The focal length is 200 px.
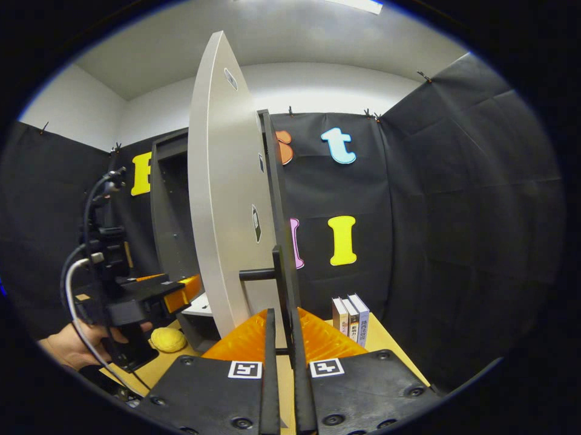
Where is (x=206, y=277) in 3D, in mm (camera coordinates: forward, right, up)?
(98, -47, -38)

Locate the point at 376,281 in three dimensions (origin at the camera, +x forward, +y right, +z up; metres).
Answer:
(0.979, 0.500, -0.412)

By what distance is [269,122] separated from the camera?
17.24 inches

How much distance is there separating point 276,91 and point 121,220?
1.39m

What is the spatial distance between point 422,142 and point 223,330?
3.247 ft

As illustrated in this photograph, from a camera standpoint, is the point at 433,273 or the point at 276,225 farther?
the point at 433,273

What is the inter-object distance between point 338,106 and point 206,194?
1.33 meters

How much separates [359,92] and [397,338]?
1.88 metres

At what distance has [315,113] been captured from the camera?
101.7 centimetres

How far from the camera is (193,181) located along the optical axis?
0.10 meters

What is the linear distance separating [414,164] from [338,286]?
82.3cm

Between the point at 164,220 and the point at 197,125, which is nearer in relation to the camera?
the point at 197,125

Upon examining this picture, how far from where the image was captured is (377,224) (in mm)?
993

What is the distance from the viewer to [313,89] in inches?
43.04

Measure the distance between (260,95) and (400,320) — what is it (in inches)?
71.57

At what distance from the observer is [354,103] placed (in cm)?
108.2

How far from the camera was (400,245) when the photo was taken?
0.92 meters

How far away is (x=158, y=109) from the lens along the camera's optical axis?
36.17 inches

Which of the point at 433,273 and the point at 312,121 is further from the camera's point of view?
the point at 312,121

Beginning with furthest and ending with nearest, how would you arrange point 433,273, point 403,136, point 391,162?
1. point 391,162
2. point 403,136
3. point 433,273

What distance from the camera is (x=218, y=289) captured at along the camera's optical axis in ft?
0.32

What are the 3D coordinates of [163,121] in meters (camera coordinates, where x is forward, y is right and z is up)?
(0.935, -0.834, 0.746)

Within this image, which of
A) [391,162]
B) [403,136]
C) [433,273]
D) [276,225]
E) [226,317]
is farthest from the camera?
[391,162]
